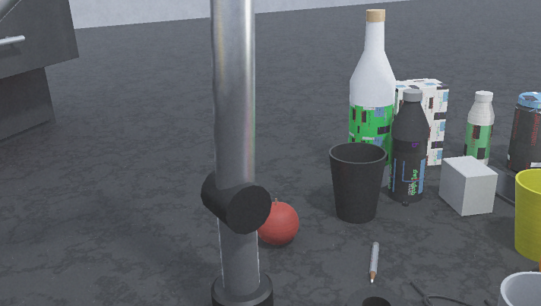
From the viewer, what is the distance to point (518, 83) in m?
1.46

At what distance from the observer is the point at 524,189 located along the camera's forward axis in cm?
60.2

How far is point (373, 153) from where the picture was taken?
2.451ft

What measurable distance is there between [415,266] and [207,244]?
0.953ft

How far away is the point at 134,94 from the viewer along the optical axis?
1.51 metres

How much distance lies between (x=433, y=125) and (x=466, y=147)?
0.09m

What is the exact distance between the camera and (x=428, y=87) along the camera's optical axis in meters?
0.86

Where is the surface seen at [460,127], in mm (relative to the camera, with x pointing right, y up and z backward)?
(444, 59, -1111)

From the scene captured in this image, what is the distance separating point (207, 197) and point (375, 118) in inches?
15.26

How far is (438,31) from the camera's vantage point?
2486 millimetres

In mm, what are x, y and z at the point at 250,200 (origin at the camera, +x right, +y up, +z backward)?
(-20, -48, -483)

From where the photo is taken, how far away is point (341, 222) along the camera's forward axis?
2.414 ft

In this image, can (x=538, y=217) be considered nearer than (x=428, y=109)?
Yes

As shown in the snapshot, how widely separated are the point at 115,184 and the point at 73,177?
102 millimetres

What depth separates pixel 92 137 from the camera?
114.7 centimetres

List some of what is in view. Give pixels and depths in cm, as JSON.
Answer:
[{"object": "bottle", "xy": [408, 149], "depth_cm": 75.0}]
